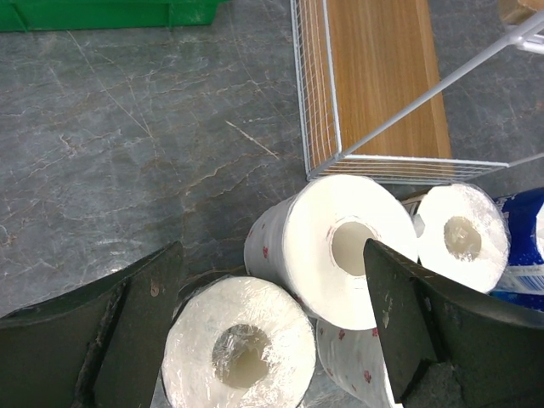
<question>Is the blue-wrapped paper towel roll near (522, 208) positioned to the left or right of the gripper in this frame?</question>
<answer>Right</answer>
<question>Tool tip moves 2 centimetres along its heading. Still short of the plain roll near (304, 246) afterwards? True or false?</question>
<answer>True</answer>
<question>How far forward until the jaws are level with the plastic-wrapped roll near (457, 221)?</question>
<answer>8.8 centimetres</answer>
